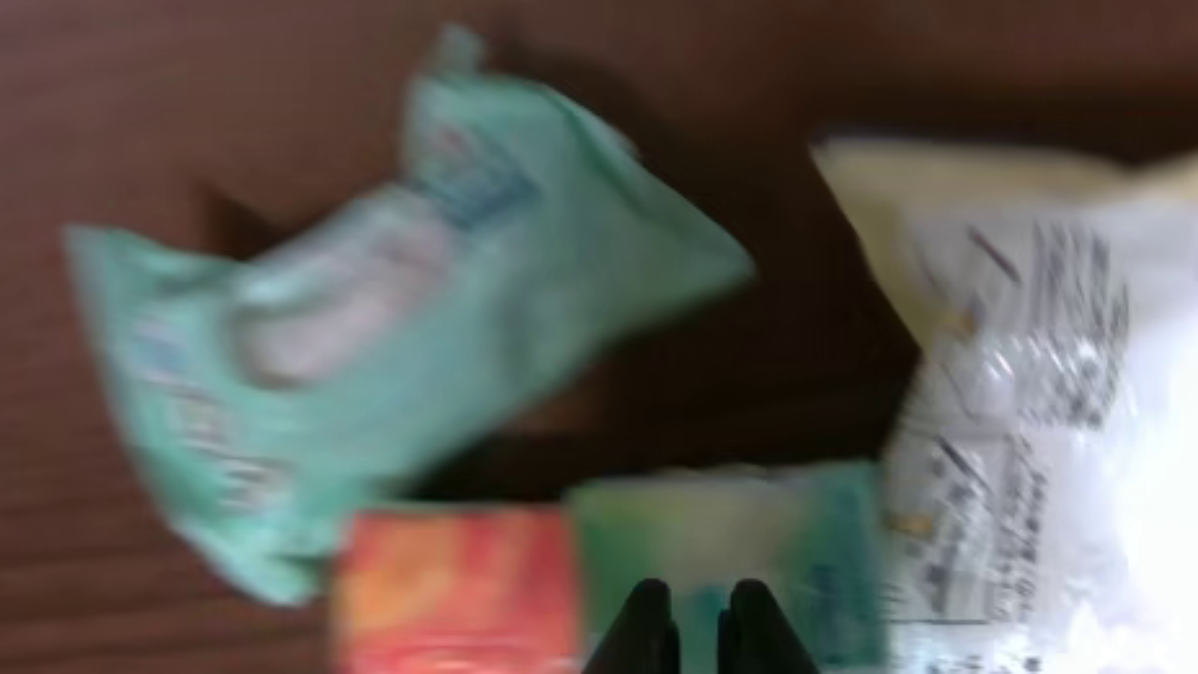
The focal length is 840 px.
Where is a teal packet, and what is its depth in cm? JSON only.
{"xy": [318, 362], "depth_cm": 14.3}
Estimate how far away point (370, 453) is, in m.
0.153
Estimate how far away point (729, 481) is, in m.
0.136
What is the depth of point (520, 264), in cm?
14.4
